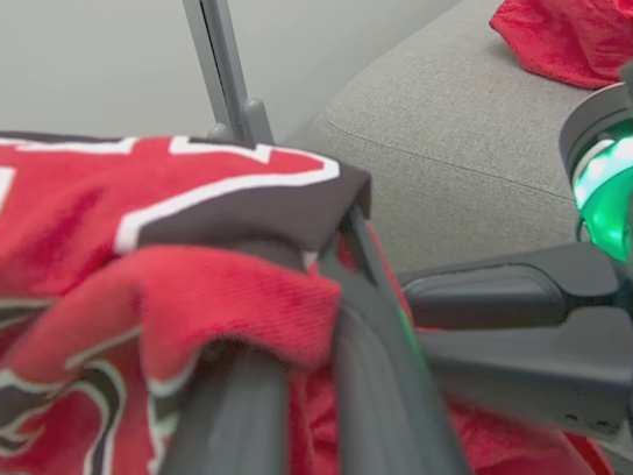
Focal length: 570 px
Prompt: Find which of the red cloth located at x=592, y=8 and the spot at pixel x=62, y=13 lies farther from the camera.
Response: the spot at pixel x=62, y=13

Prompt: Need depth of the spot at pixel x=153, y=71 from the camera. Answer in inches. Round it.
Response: roughly 26 inches

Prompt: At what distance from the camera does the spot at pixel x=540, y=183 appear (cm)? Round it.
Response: roughly 43 centimeters

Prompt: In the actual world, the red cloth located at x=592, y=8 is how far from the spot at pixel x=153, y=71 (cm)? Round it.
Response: roughly 48 centimeters

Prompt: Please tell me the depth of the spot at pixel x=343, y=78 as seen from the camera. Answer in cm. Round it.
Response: roughly 98 centimeters

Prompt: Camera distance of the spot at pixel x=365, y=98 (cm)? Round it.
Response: roughly 56 centimeters

